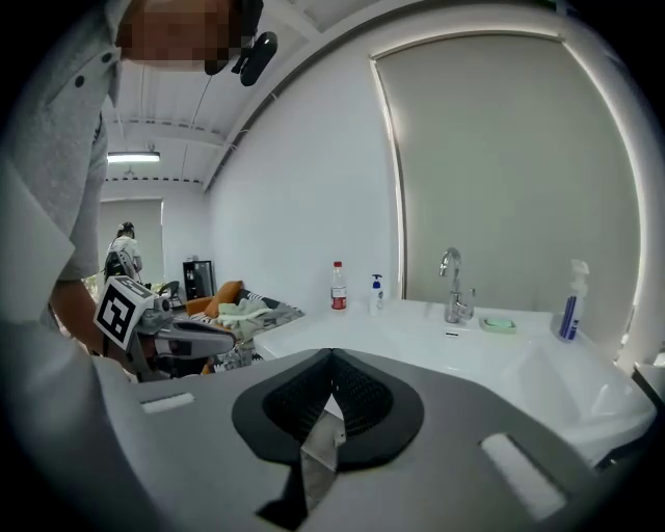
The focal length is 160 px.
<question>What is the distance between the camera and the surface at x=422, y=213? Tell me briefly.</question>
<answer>It's 0.699 metres away.</answer>
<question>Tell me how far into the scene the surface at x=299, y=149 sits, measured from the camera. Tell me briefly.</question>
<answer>It's roughly 0.936 metres from the lens.</answer>
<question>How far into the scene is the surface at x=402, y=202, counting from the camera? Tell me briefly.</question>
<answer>Maybe 0.747 metres.</answer>
